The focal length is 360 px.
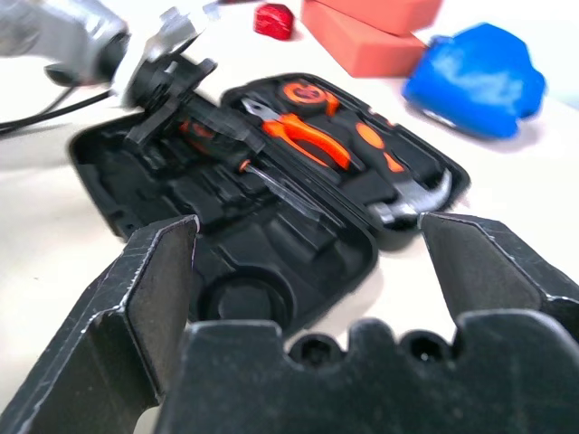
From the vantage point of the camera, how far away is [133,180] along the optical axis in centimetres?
28.5

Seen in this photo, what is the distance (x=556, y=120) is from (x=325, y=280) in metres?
0.451

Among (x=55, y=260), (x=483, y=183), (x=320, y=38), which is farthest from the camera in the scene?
(x=320, y=38)

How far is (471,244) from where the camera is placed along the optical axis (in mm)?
77

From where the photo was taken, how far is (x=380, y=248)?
0.271 m

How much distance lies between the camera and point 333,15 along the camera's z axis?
0.497 meters

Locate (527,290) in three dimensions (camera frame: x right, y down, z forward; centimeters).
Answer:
(4.1, 1.3, 6.0)

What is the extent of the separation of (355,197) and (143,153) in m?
0.183

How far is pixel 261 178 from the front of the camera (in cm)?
29.4

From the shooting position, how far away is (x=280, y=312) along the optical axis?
0.216 meters

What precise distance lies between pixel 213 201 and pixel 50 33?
0.168 meters

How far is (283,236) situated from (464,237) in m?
0.184

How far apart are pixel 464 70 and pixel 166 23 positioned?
0.311m

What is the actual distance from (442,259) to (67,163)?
1.002 ft

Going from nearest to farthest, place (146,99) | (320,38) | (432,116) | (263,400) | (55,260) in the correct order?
1. (263,400)
2. (55,260)
3. (146,99)
4. (432,116)
5. (320,38)

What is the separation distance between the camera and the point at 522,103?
0.397 metres

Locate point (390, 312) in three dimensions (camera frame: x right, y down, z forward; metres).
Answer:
(0.070, 0.063, 0.235)

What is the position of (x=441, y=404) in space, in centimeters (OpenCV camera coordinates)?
(1.8, 2.1, 3.9)

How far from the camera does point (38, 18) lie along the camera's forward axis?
248 millimetres

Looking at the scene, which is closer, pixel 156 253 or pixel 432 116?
pixel 156 253

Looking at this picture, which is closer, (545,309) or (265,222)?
(545,309)

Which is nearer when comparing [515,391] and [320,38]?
[515,391]

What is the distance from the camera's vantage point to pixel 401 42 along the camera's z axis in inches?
19.28
